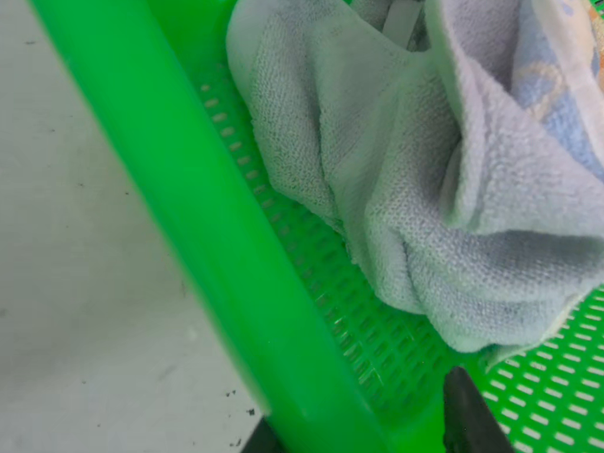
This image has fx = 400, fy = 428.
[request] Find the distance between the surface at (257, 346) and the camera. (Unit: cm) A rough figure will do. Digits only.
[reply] 8
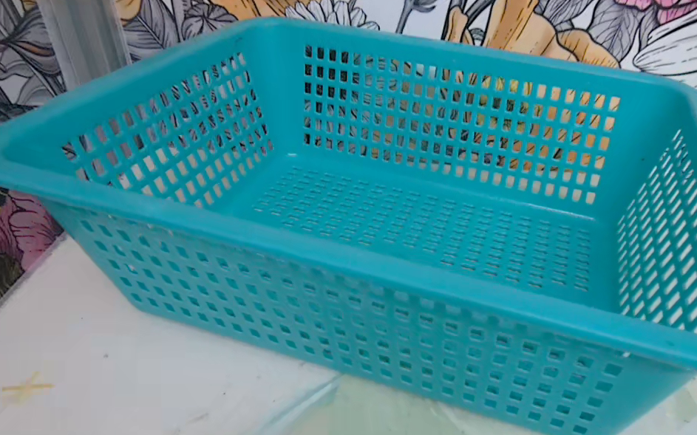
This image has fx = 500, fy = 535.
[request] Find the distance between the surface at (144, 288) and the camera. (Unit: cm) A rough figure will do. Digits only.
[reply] 28
